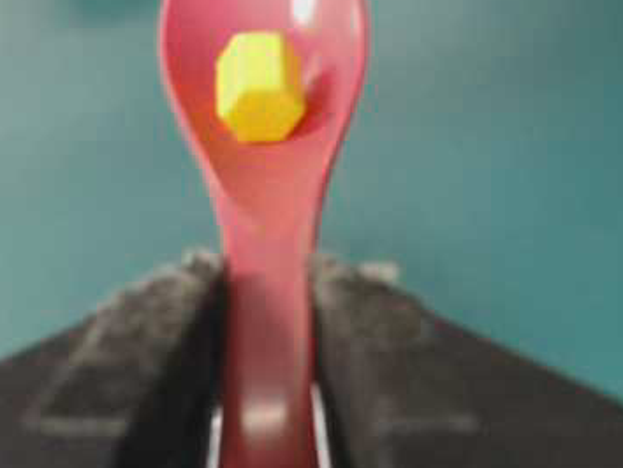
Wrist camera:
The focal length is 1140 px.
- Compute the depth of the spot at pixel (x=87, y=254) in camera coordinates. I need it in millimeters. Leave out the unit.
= 502
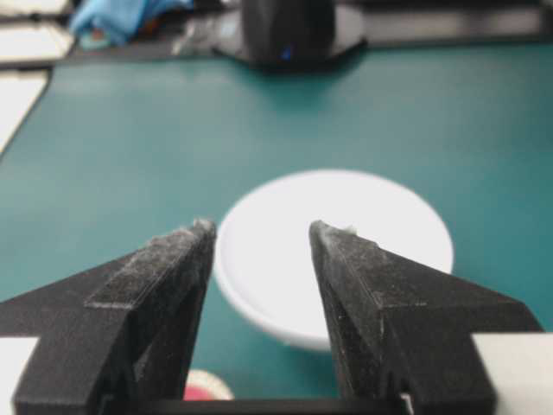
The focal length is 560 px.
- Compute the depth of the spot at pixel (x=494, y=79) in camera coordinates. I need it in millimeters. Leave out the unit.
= 649
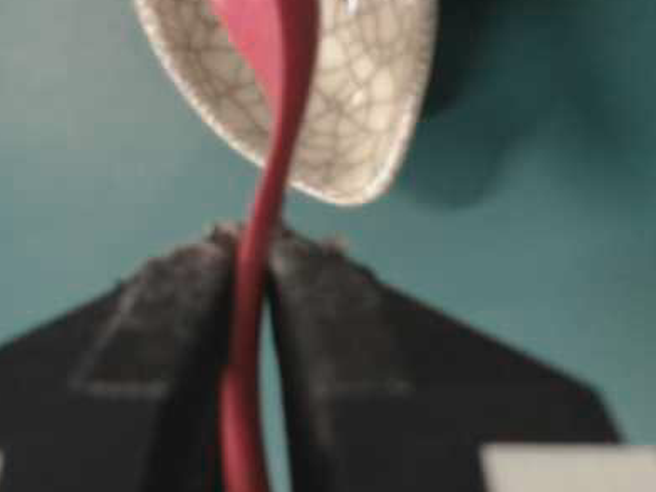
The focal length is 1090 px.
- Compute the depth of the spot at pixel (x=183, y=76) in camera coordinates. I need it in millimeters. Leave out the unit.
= 229
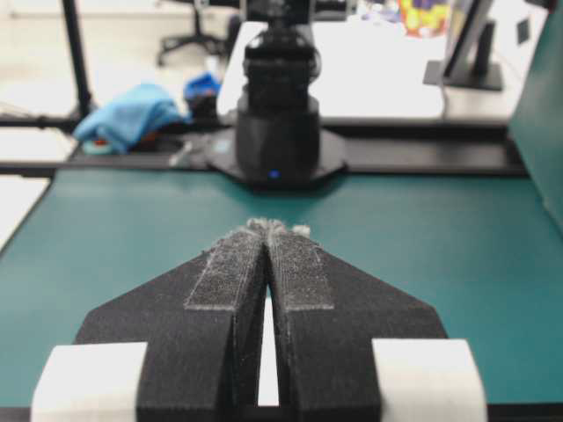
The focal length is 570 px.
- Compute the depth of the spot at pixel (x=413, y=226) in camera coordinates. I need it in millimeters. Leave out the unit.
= 705
